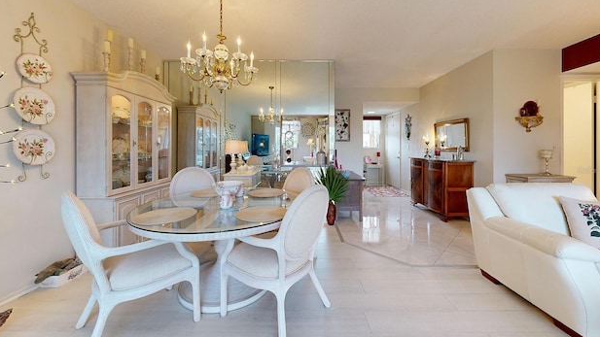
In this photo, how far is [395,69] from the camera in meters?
4.54

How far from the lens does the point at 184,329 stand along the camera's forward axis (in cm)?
158

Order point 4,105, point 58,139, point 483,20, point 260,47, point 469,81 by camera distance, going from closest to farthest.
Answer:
point 4,105, point 58,139, point 483,20, point 260,47, point 469,81

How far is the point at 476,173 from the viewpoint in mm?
3989

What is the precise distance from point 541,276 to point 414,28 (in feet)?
8.81

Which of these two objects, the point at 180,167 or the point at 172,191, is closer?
the point at 172,191

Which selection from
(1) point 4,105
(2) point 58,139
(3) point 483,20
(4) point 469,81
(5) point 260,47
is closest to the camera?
(1) point 4,105

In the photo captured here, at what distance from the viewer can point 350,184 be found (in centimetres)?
410

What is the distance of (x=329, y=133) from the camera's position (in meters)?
4.16

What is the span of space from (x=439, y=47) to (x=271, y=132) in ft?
8.84

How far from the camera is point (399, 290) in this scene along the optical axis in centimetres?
201

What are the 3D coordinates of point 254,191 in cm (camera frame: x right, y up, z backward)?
(-43, -22, -241)

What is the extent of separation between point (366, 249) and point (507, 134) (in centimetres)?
270

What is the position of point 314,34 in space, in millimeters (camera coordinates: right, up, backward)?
(178, 1624, -3131)

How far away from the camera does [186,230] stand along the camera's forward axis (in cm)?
139

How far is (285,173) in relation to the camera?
4.25 meters

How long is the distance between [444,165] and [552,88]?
5.72 feet

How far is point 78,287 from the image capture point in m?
2.07

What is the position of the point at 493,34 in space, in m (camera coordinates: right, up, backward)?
(2.36, 1.64, -3.13)

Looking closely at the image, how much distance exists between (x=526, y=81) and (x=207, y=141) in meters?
4.73

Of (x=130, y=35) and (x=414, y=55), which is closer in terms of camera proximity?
(x=130, y=35)

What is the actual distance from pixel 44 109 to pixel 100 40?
111 cm
